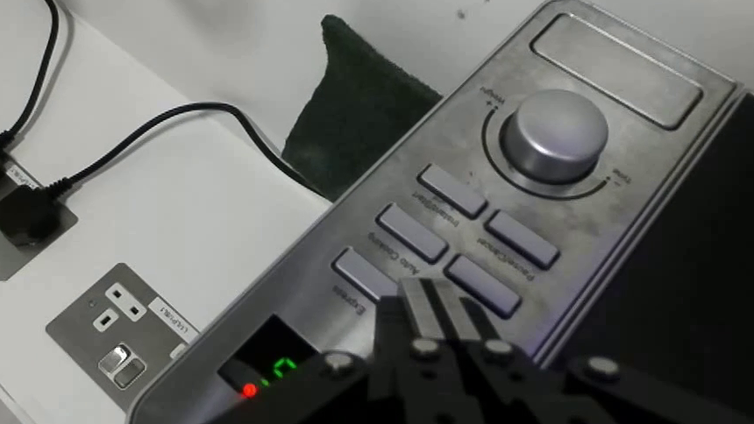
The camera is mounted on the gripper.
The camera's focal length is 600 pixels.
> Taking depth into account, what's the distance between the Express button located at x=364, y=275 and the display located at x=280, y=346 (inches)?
about 1.3 in
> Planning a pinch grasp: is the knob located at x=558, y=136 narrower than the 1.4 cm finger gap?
no
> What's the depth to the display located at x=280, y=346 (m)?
about 0.175 m
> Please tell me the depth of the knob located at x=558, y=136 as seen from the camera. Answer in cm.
about 19.6 cm
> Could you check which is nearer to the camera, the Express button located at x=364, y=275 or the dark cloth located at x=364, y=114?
the Express button
